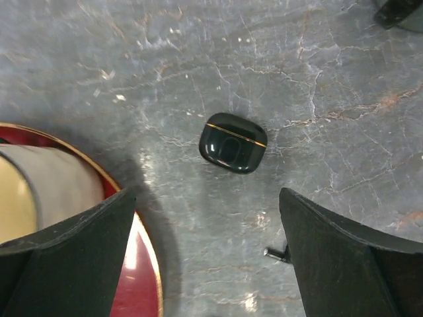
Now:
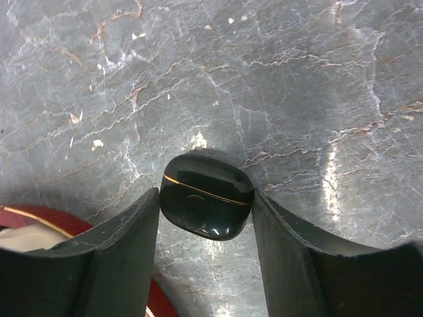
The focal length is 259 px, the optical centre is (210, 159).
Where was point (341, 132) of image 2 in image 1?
[291, 121]
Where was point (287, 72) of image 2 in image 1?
[267, 79]
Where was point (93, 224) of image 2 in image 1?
[96, 161]
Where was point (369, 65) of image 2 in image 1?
[312, 86]
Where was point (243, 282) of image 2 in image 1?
[211, 217]
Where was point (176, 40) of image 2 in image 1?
[201, 41]
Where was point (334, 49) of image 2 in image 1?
[295, 72]
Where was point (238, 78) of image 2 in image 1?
[236, 75]
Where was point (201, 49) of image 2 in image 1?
[216, 51]
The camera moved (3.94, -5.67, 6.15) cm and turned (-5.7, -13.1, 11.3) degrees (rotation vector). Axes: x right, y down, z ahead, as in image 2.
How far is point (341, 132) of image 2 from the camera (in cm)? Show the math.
Match in image 1: (291, 121)
Lens distortion: small
With the camera's turn undone = (291, 121) rotated by (5.7, 13.1, -11.3) degrees = (352, 65)
Disparity in y = 65 - 132 = -67 px
Pixels from centre = 65 - 159 = -94 px
Depth = (focal length · move down - pixels from centre · move ahead) / disparity = (259 · (-5.67) - (-94) · 6.15) / (-67) = (-1468.53 - (-578.1)) / (-67) = -890.43 / (-67) = 13.3 cm
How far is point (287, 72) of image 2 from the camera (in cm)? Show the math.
Match in image 1: (267, 79)
Lens distortion: small
With the camera's turn undone = (267, 79) rotated by (5.7, 13.1, -11.3) degrees = (315, 25)
Disparity in y = 25 - 72 = -47 px
Pixels from centre = 25 - 159 = -134 px
Depth = (focal length · move down - pixels from centre · move ahead) / disparity = (259 · (-5.67) - (-134) · 6.15) / (-47) = (-1468.53 - (-824.1)) / (-47) = -644.43 / (-47) = 13.7 cm
